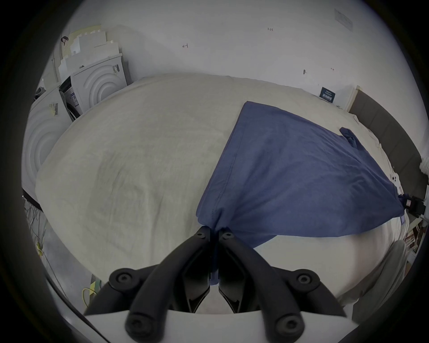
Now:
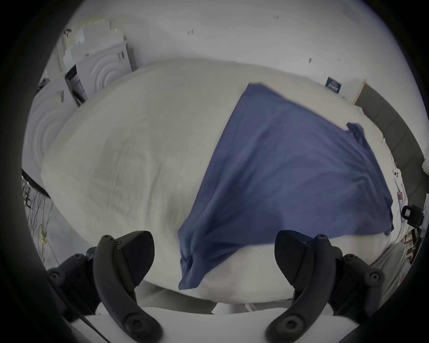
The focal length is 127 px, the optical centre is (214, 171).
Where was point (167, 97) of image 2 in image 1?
[162, 117]
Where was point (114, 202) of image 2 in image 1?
[113, 238]
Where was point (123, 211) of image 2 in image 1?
[125, 248]
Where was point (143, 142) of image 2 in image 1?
[139, 171]
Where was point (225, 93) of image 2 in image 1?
[223, 113]
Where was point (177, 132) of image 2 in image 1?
[175, 160]
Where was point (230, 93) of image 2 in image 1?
[227, 113]
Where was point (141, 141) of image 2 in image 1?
[137, 170]
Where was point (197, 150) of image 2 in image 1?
[198, 183]
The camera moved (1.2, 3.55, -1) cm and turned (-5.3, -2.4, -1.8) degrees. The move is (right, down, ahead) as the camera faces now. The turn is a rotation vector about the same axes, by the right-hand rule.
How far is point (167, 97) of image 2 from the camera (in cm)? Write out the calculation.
In image 1: (162, 117)
Lens distortion: too large to triangulate
Depth by eye ≈ 32.4 cm
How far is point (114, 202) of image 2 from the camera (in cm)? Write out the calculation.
In image 1: (113, 238)
Lens distortion: too large to triangulate
Depth by eye ≈ 16.5 cm
